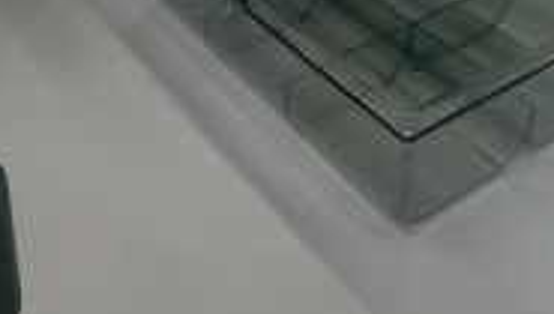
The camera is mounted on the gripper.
Is the spot at pixel [10, 91] nearer the camera than the spot at pixel [453, 162], or is it the reverse?
Answer:
The spot at pixel [453, 162].
What is the depth value of the spot at pixel [154, 237] (cm)? No need to be exact.
Answer:
22 cm.
From this vantage point, how far off is the spot at pixel [330, 151] (cm)? No need to be exact.
Answer:
23 cm.
